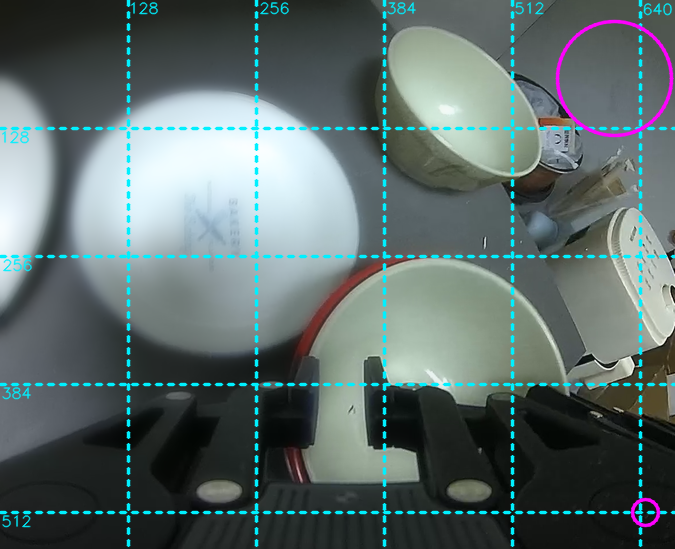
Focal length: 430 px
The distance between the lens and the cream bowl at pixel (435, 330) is 23.8 cm.
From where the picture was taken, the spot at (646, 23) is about 54.5 cm away.
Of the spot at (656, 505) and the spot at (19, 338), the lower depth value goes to the spot at (656, 505).
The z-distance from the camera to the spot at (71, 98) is 24.5 cm.
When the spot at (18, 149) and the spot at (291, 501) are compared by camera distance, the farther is the spot at (18, 149).
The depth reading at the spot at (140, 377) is 21.4 cm.
